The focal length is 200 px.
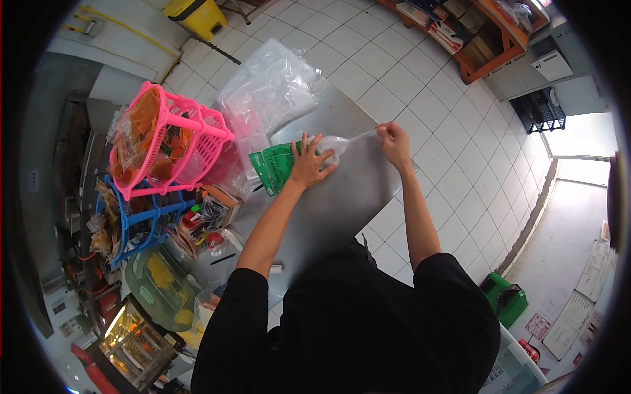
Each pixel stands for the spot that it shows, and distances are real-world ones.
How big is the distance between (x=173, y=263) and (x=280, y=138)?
74.7cm

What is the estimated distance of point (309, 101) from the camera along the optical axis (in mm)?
581

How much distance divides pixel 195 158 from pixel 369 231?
1336 millimetres

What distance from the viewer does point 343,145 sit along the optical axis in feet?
1.863

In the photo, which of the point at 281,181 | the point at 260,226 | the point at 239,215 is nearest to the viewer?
the point at 260,226

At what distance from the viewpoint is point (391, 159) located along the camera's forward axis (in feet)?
1.548

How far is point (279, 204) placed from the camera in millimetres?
478

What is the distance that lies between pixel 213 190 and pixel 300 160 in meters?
0.308

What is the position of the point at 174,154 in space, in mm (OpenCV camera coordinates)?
(-414, -141, 477)

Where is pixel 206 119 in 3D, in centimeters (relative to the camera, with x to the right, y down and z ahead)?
(-36.7, -28.2, 57.2)

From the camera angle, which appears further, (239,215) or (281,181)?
(239,215)

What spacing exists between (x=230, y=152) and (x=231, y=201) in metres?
0.184

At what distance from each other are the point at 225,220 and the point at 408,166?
1.820ft

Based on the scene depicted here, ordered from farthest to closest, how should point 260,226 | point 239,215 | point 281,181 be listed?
point 239,215
point 281,181
point 260,226

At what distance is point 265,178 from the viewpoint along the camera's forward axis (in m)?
0.601

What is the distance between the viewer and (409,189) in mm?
449

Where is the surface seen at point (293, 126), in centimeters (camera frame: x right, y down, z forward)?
(-6.9, -24.0, 60.8)

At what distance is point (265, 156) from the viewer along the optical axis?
597mm

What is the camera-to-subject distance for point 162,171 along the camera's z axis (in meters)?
0.477

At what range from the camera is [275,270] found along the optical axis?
65.4 centimetres

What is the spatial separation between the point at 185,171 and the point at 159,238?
1.040ft
